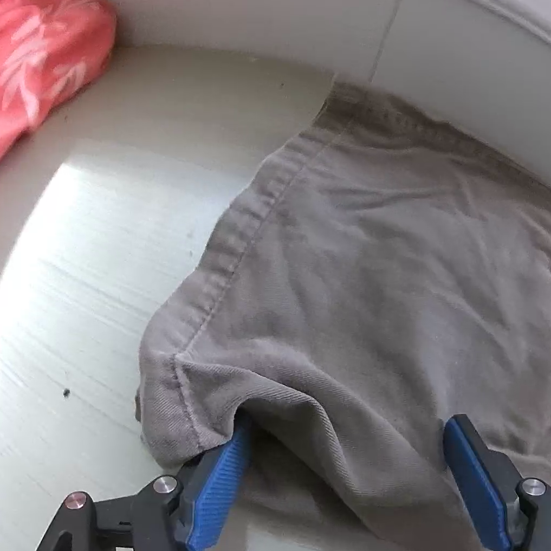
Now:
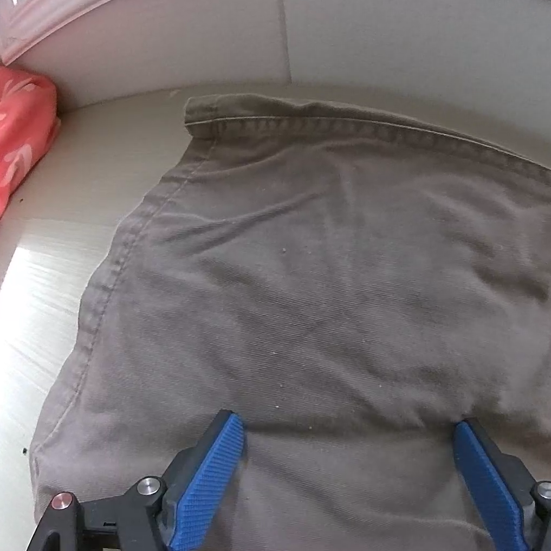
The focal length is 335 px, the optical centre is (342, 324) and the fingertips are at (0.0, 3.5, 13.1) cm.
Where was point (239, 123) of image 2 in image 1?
[383, 114]
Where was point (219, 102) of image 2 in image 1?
[370, 90]
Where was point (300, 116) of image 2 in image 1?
[433, 127]
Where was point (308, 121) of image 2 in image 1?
[438, 133]
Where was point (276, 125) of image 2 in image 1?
[413, 127]
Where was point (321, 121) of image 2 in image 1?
[449, 137]
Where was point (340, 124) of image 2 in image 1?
[463, 145]
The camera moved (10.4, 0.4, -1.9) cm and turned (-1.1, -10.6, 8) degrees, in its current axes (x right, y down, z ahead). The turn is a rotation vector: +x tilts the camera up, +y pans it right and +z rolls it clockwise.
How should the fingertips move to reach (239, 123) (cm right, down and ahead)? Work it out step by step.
In image 1: (383, 114)
Lens distortion: too large to triangulate
Depth by eye ~ 17.4 cm
Right of the camera ~ -6.4 cm
Down from the camera ~ -12.5 cm
Offset = (right, down, depth) - fingertips = (-6.4, -12.5, 17.4) - (0.0, 3.5, 13.1) = (-6.4, -16.0, 4.3) cm
Would the fingertips close on that exact spot? no
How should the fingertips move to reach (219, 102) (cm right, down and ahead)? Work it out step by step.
In image 1: (370, 90)
Lens distortion: too large to triangulate
Depth by eye ~ 16.8 cm
Right of the camera ~ -7.8 cm
Down from the camera ~ -14.1 cm
Offset = (right, down, depth) - fingertips = (-7.8, -14.1, 16.8) - (0.0, 3.5, 13.1) = (-7.8, -17.6, 3.7) cm
Would the fingertips close on that exact spot? no
